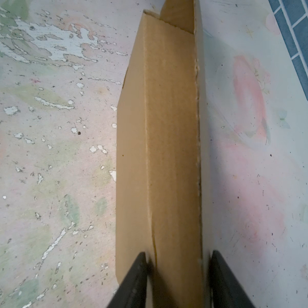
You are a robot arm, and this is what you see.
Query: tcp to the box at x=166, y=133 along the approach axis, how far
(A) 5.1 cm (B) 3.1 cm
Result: (B) 3.1 cm
